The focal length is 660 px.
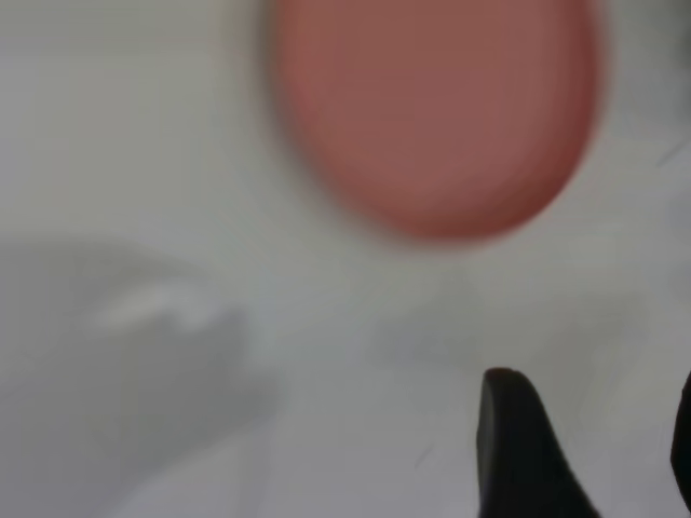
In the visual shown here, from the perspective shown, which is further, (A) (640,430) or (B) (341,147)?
(A) (640,430)

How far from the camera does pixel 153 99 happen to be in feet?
1.08

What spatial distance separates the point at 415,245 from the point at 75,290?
0.598 feet

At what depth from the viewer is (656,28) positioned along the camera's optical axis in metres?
0.45

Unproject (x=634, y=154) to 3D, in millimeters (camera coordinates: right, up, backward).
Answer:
(188, 75, -447)

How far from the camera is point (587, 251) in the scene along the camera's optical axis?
0.43 meters

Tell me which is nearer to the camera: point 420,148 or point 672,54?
point 420,148

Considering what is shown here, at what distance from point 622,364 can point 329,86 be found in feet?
0.86

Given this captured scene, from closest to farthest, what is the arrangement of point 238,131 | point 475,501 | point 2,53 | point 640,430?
1. point 2,53
2. point 238,131
3. point 475,501
4. point 640,430

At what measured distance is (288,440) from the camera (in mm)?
352

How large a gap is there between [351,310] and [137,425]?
0.12m

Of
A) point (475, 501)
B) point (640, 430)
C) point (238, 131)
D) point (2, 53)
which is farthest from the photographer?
point (640, 430)

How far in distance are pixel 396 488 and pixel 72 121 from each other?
257 mm

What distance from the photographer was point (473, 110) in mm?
400

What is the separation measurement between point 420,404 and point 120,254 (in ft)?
0.61

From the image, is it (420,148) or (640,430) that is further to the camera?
(640,430)

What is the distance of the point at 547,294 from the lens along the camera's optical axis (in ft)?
1.38

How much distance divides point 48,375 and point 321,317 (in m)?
0.14

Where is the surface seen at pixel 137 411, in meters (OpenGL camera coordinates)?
(-0.104, -0.070, -0.322)

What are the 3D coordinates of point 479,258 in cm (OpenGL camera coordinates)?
(7.7, 0.5, -40.1)

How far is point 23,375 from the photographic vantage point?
30.4 centimetres

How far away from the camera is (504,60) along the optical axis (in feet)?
1.34

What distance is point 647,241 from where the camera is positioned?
0.45 metres
